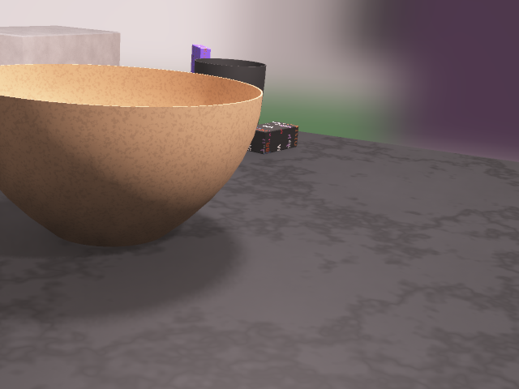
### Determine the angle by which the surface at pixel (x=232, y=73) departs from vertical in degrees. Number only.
1

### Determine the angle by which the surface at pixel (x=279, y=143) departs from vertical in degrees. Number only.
0

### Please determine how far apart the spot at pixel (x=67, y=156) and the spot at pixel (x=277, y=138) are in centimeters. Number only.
44.4

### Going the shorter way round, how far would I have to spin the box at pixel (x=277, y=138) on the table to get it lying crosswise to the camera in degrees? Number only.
55

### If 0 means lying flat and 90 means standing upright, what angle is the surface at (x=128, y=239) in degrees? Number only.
41

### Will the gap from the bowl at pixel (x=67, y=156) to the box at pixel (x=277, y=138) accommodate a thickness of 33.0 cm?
no

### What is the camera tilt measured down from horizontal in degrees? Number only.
16

